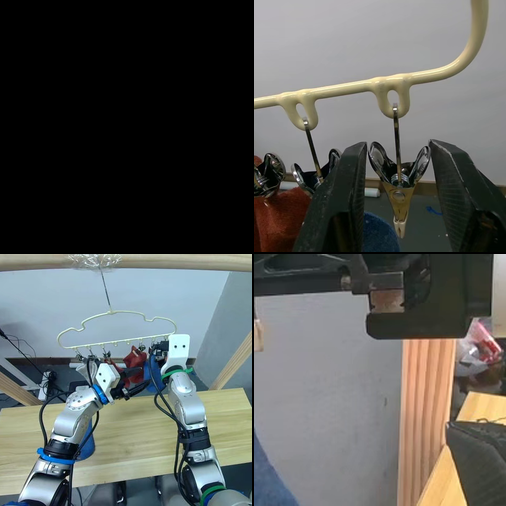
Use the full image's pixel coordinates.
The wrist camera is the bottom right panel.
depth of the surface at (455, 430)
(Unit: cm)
10.5 cm
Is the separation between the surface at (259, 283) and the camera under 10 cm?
No
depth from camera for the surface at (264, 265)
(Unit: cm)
13.2 cm
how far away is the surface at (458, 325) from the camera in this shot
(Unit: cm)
13.7 cm
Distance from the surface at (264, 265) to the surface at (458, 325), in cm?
5.5 cm
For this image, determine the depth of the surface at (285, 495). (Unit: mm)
172 mm
